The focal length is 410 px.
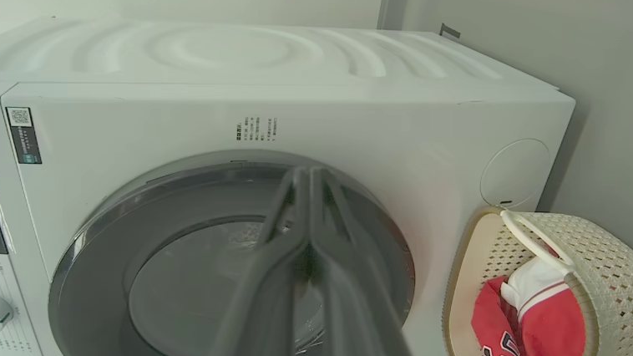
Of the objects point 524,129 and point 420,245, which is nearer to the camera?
point 524,129

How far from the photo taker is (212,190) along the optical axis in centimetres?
38.1

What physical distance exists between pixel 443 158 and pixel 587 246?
16.1 centimetres

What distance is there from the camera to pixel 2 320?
1.509 ft

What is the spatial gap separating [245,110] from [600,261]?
0.366 meters

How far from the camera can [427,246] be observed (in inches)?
21.75

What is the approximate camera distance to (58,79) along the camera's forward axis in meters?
0.370

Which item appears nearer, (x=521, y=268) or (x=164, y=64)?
(x=164, y=64)

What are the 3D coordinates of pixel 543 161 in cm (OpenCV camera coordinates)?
(26.7, -2.0, 50.0)

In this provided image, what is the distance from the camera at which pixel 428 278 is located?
1.926ft

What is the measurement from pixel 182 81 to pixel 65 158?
0.136 meters

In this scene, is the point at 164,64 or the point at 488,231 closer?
the point at 164,64

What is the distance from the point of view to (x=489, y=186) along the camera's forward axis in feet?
1.673

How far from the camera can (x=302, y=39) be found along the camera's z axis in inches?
21.48

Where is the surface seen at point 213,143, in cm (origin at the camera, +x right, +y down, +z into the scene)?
(-10.4, -3.4, 40.4)

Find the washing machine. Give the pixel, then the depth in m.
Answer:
(229, 111), 0.394 m

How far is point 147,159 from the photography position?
0.398 meters

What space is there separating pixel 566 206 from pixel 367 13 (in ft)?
1.942
